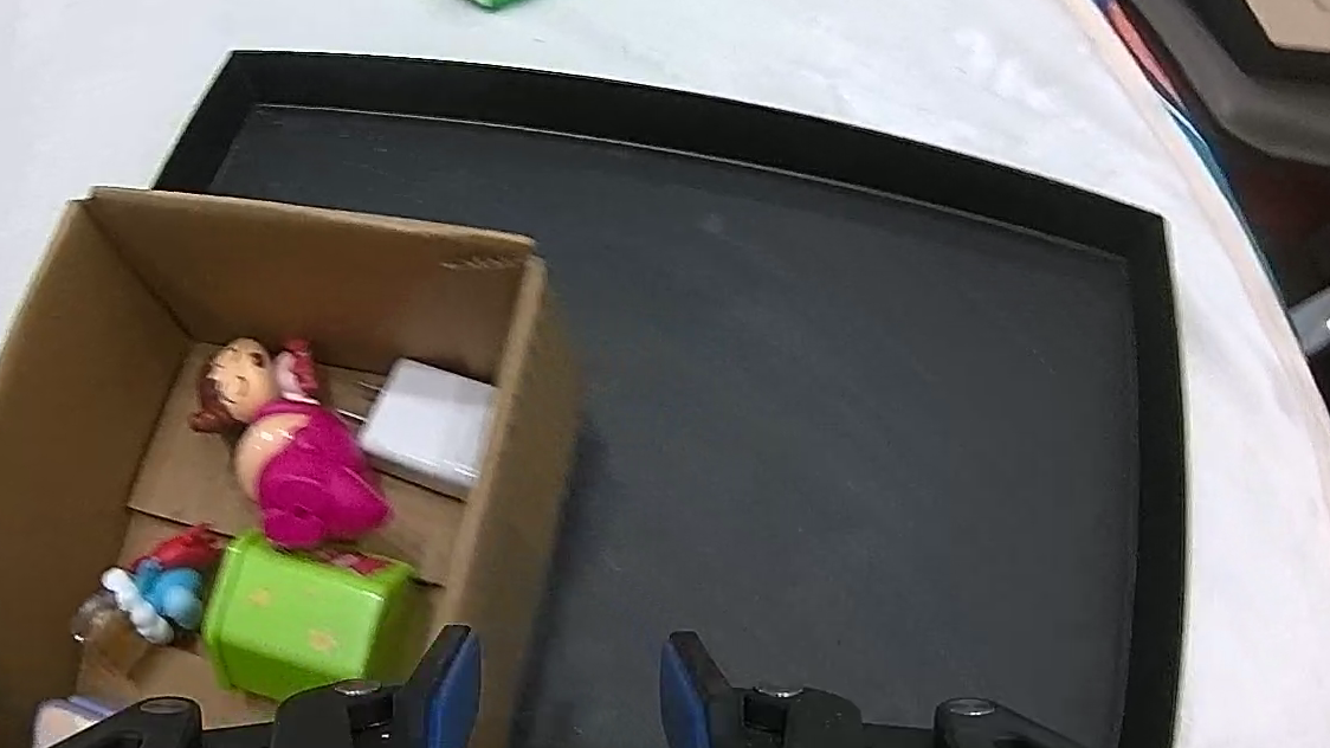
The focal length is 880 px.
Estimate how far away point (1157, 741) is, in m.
0.243
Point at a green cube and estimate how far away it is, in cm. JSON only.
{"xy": [290, 625], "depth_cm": 24.0}
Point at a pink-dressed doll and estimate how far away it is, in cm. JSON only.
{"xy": [296, 459], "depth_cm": 24.9}
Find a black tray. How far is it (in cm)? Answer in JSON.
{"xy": [882, 449], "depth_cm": 31.0}
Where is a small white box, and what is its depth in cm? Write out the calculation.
Pixel: (427, 427)
Endpoints: (410, 480), (445, 372)
Apparent size = √((445 − 410)² + (480 − 372)²) = 114 px
Physical size ≈ 3.8 cm
Distance = focal length × physical size / apparent size = 880 × 3.8 / 114 = 29.3 cm
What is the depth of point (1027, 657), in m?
0.281
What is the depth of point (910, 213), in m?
0.346
